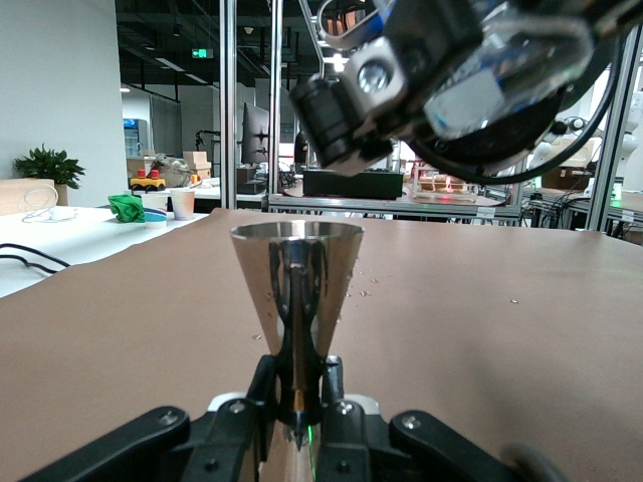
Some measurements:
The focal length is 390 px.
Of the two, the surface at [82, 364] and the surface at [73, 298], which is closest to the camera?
surface at [82, 364]
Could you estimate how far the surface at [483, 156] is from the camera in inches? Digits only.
8.9
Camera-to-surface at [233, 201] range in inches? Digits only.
50.2
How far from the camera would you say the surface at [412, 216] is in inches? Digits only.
73.8
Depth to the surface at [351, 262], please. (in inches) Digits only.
5.2
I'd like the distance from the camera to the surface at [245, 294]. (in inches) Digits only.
21.2
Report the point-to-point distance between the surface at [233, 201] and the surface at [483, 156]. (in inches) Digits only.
44.2
